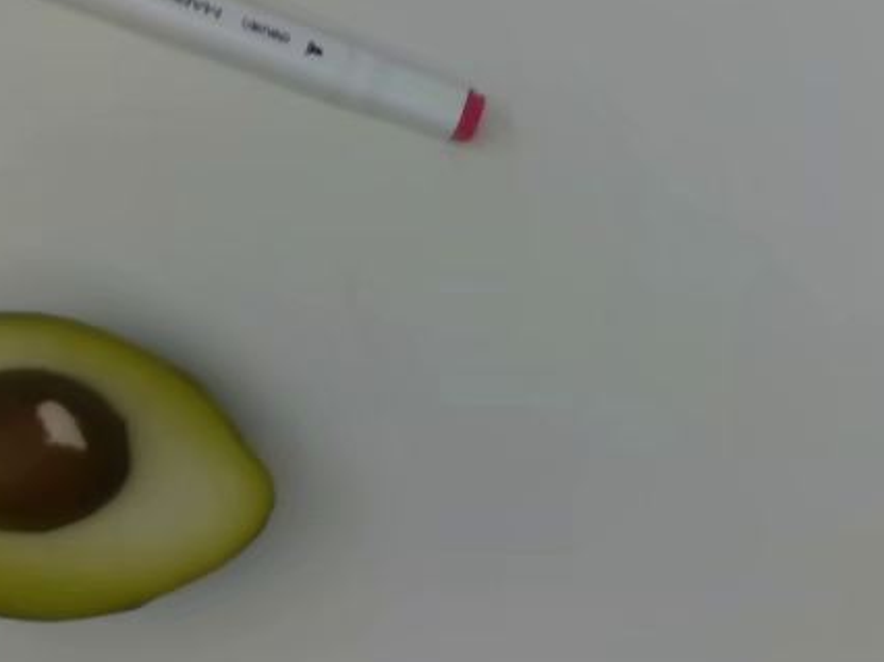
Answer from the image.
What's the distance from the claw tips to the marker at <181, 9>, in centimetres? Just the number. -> 24.6
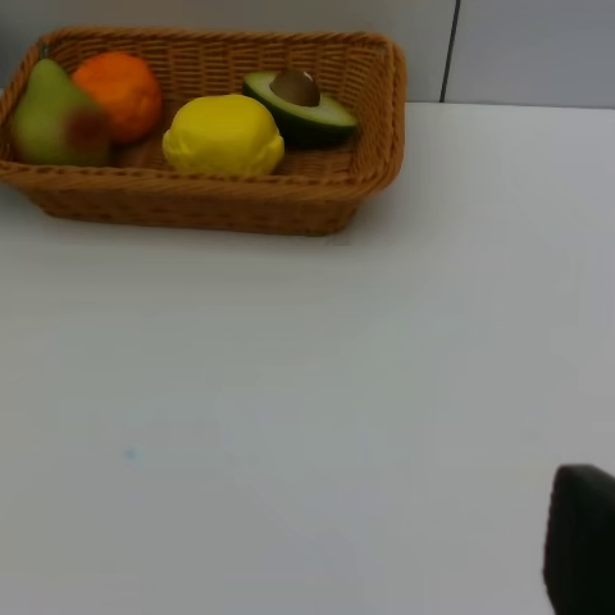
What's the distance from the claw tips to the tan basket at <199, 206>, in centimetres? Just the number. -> 42.8
